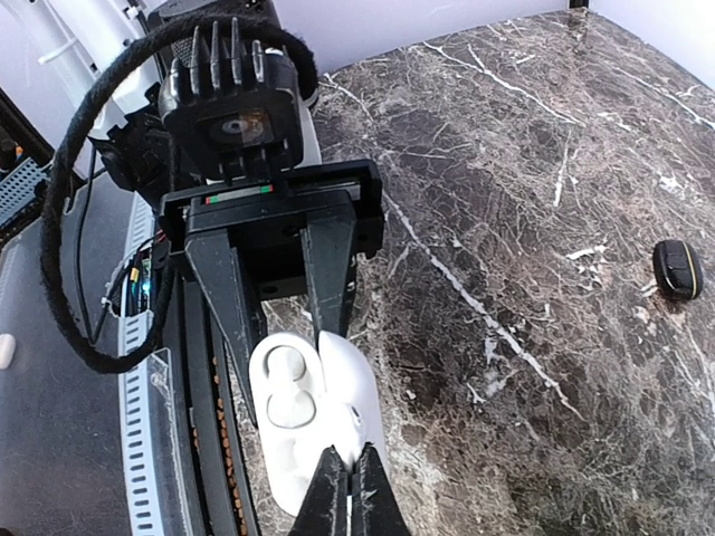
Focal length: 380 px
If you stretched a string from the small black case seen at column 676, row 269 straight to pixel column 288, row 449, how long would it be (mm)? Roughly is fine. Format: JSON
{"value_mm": 304}
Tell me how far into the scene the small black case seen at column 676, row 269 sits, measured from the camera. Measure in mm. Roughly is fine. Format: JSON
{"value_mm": 223}
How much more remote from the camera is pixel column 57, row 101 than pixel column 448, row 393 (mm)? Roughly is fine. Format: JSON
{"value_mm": 191}
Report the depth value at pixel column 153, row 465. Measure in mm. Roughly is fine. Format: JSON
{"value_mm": 271}
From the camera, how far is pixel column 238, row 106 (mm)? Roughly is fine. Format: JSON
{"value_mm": 86}
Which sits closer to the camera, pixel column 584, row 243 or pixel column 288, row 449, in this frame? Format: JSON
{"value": "pixel column 288, row 449"}
